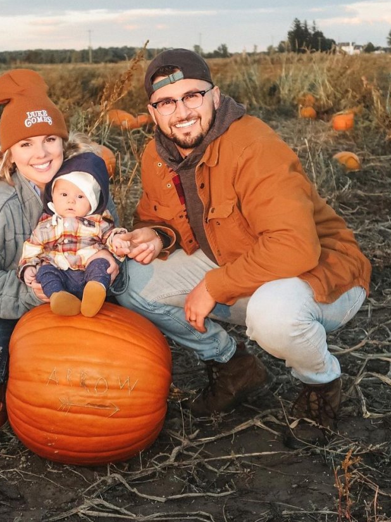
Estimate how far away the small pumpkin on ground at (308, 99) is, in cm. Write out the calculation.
Edges: (298, 99), (316, 99)
True span: about 26.2 cm
Apparent span = 316 - 298 = 18 px
Focal length: about 680 px
Distance = focal length * true span / apparent span = 680 * 26.2 / 18 = 989.8 cm
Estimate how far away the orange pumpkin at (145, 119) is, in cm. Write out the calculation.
Edges: (136, 120), (152, 120)
True span: about 18.1 cm
Apparent span = 152 - 136 = 16 px
Distance = focal length * true span / apparent span = 680 * 18.1 / 16 = 769.3 cm
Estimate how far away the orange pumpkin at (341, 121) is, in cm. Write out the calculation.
Edges: (331, 121), (354, 121)
True span: about 27.6 cm
Apparent span = 354 - 331 = 23 px
Distance = focal length * true span / apparent span = 680 * 27.6 / 23 = 816.0 cm
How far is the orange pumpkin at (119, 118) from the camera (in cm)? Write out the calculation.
Edges: (106, 115), (136, 123)
True span: about 32.5 cm
Apparent span = sqrt((136 - 106)^2 + (123 - 115)^2) = 31 px
Distance = focal length * true span / apparent span = 680 * 32.5 / 31 = 712.9 cm
